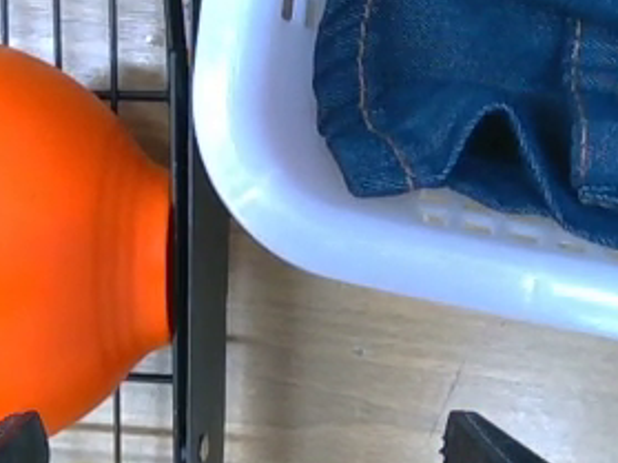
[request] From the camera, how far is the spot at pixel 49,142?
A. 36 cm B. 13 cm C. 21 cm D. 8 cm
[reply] C
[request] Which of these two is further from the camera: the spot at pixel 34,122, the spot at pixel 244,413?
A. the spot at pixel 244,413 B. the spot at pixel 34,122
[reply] A
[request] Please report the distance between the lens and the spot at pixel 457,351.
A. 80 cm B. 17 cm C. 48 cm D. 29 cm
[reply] D
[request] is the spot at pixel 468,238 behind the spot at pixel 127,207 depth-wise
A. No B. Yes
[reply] A
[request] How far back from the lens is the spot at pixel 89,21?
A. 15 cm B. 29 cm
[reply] B
